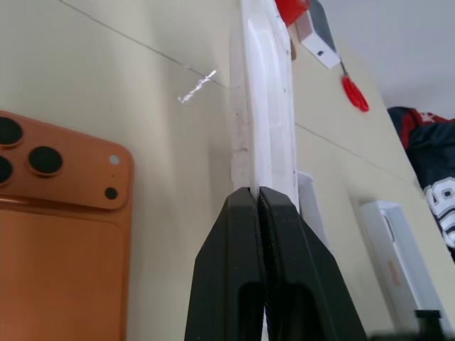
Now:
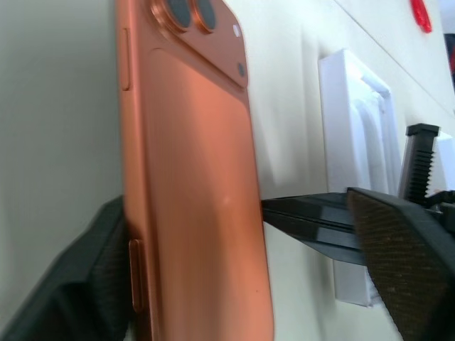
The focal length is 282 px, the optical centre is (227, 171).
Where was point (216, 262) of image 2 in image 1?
out of view
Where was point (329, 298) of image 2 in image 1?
out of view
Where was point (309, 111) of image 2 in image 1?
hidden
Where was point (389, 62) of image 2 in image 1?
[322, 143]
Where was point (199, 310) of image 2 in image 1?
out of view
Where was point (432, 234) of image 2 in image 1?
on the gripper
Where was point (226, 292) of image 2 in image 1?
out of view
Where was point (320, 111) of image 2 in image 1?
hidden
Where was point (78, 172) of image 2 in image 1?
out of view
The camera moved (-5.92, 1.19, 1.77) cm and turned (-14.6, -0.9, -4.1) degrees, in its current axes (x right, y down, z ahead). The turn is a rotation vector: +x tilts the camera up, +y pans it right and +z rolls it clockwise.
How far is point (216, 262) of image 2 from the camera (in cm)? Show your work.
Same point in image 1: out of view, so can't triangulate
Depth by eye ≈ 9.8 cm
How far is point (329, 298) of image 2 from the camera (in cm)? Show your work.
Same point in image 1: out of view, so can't triangulate
Depth by eye ≈ 18.4 cm
